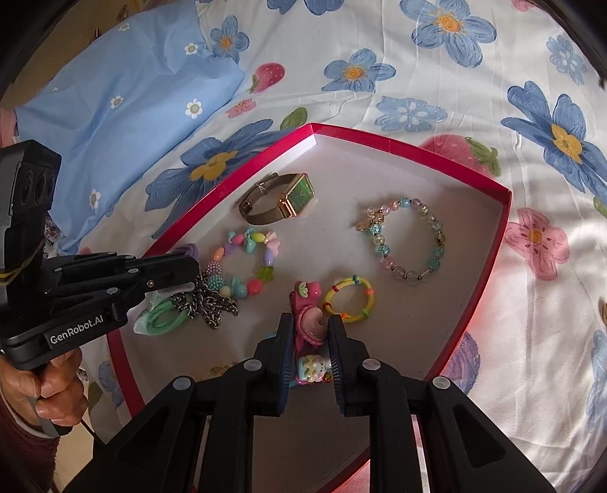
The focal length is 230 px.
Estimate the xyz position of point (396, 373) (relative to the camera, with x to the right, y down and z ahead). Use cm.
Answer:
(3.3, 4.2, 7.4)

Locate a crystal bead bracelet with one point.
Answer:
(439,240)

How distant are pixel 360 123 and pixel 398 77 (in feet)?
0.51

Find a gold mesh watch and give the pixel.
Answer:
[300,195]

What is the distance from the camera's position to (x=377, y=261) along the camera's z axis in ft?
0.48

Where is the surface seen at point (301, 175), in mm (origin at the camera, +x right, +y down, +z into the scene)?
(-5, -67, 178)

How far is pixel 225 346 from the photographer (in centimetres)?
13.7

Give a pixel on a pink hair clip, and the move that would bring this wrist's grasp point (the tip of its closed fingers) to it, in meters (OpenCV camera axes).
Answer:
(309, 322), offset (0.000, -0.003, -0.009)

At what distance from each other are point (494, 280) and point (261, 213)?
181 millimetres

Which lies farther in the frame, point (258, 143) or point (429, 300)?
point (258, 143)

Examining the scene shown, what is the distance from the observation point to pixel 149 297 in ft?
0.50

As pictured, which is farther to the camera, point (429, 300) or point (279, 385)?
point (429, 300)

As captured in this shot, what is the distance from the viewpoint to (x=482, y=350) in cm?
9.9

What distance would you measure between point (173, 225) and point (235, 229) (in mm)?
58

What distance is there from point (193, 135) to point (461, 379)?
605mm

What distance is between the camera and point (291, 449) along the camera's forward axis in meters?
0.09

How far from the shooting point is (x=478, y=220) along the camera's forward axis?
0.14m

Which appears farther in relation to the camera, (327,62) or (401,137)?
(327,62)

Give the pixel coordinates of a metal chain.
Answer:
(214,303)

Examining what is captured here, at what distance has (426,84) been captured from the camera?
28.9cm

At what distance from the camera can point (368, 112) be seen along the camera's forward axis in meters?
0.31

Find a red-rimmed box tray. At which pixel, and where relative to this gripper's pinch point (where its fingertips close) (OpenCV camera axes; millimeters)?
[458,253], offset (98, -41, 2)

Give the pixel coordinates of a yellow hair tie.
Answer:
[350, 282]
